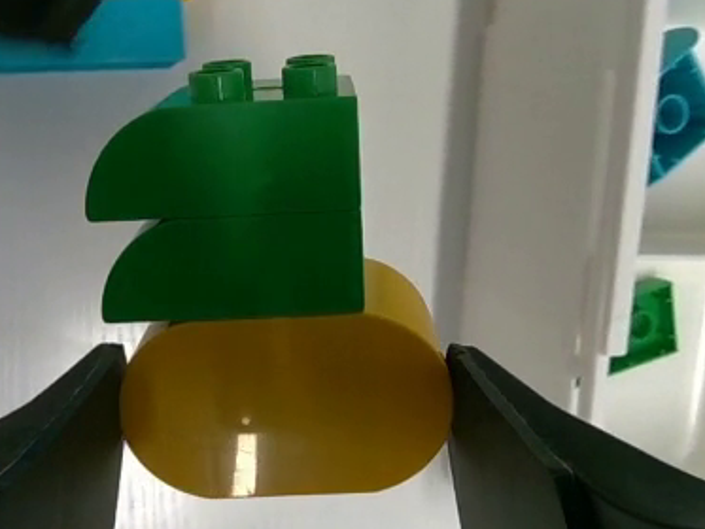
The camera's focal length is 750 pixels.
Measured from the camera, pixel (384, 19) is 26.4 cm away.
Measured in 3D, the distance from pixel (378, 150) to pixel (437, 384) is 15.0 cm.
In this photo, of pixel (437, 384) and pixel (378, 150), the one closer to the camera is pixel (437, 384).
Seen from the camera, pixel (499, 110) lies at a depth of 26.6 cm.
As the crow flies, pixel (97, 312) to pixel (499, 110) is 15.6 cm.
